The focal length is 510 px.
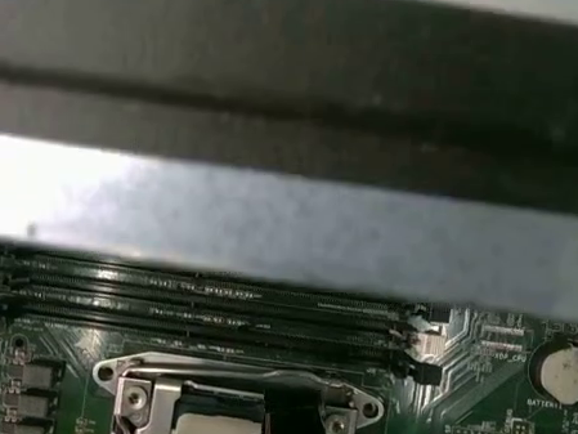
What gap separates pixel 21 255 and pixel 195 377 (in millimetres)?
73

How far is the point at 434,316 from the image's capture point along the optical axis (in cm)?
17.7

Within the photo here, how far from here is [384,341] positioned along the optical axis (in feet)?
0.591

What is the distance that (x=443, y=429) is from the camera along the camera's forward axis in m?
0.184

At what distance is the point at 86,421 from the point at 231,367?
5.4cm

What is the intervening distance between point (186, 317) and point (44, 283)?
51 mm

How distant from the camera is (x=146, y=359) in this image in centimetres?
17.6

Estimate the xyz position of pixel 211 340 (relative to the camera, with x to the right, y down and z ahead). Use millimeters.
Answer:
(-27, 43, 177)

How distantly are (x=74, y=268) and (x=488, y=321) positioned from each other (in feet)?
0.484

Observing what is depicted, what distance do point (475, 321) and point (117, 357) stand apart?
5.01 inches

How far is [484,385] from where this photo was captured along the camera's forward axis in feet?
0.608

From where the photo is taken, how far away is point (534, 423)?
0.186 m

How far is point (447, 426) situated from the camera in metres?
0.184

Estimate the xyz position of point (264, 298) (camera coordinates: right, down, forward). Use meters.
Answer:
(-0.009, 0.028, 0.178)

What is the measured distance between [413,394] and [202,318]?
0.079m

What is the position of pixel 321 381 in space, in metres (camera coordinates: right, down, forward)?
(0.011, 0.057, 0.178)

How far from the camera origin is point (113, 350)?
6.91 inches

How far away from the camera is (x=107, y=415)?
175 millimetres
